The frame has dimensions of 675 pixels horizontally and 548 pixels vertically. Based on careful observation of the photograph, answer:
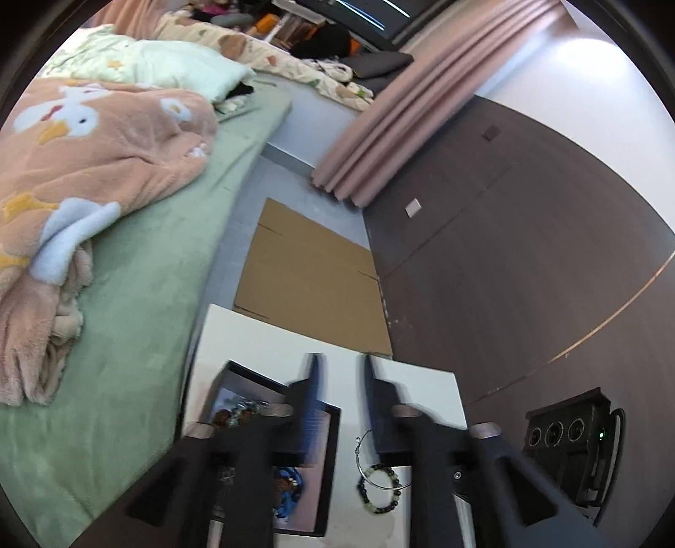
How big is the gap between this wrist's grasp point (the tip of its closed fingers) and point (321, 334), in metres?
0.780

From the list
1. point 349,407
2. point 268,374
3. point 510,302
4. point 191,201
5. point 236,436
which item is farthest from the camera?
point 510,302

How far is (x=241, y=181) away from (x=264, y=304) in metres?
0.476

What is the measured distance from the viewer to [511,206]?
2.554 feet

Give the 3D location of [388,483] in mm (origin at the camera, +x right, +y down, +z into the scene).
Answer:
(56, 219, 238)

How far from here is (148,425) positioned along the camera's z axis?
0.144 meters

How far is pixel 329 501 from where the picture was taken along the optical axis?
0.470 feet

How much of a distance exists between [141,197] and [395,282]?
1.103 m

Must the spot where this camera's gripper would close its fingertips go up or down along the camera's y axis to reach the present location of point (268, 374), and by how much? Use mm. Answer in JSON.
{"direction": "down", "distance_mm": 45}

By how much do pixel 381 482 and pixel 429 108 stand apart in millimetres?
1577

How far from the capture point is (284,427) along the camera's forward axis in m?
0.076

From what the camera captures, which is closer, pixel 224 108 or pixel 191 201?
pixel 191 201

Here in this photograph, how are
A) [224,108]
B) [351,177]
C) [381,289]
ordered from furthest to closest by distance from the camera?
[351,177], [381,289], [224,108]

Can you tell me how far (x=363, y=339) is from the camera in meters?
1.011

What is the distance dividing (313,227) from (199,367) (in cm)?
113.2

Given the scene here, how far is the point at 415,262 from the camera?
44.79 inches

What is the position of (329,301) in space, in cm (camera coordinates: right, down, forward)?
(-4.1, 3.3, 102.1)

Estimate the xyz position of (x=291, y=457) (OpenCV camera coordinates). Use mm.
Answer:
(-15, 50, 67)

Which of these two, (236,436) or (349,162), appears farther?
(349,162)

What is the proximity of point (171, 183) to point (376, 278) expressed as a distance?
113.8 cm

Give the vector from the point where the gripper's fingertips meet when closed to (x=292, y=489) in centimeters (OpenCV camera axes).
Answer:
(-3.8, 12.3, 3.2)

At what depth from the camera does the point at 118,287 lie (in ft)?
0.595

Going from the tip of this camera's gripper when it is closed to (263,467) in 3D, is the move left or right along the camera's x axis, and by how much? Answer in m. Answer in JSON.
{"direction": "left", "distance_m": 0.020}

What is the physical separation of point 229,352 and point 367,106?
58.47 inches

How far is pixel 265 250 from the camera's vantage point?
0.968 metres

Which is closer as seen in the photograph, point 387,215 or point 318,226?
point 318,226

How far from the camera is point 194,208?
0.304 metres
